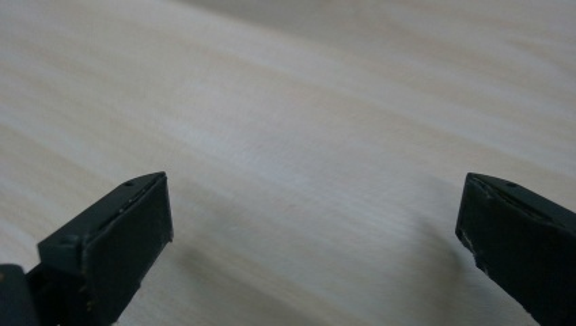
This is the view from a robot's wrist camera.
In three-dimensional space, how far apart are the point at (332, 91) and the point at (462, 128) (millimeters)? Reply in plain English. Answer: Straight-line distance, the point at (332, 91) to the point at (462, 128): 57 mm.
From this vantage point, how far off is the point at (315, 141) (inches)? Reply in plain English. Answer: The point at (315, 141) is at a depth of 4.7 in.
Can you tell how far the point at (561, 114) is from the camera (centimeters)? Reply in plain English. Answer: The range from the camera to the point at (561, 114) is 12.6 cm.
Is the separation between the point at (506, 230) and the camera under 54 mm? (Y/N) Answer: N
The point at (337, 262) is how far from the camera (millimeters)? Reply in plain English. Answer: The camera is separated from the point at (337, 262) by 96 mm.
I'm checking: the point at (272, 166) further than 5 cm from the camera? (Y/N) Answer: Y
